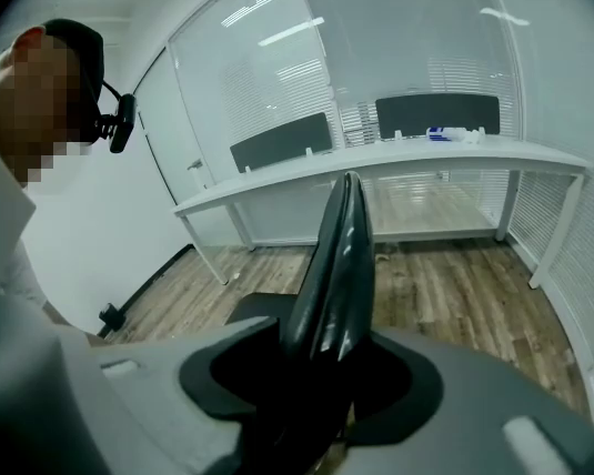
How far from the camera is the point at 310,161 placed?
75.8 cm

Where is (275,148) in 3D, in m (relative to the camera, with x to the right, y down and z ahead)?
(-0.157, -0.635, 1.111)

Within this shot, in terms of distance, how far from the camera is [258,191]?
2.277 feet

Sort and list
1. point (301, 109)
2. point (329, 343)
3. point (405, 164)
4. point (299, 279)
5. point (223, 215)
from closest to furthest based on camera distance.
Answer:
point (329, 343), point (405, 164), point (301, 109), point (299, 279), point (223, 215)

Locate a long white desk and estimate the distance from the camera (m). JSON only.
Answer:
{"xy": [399, 163], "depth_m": 0.437}

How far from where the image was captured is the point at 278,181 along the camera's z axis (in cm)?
62.5

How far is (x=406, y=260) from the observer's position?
3.317 feet

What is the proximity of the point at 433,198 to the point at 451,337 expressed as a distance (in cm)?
92.4

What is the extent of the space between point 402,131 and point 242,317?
121.7 cm

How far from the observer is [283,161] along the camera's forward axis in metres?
1.15

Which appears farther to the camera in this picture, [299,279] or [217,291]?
[217,291]

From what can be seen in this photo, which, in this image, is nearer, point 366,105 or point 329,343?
point 329,343

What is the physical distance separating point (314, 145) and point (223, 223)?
4.331ft

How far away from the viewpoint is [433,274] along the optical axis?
0.83 metres

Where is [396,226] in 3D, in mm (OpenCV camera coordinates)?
(793, -85, 1195)

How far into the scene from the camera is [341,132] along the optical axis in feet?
3.02

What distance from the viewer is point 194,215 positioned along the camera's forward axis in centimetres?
198.1

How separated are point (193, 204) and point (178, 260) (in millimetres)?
1816
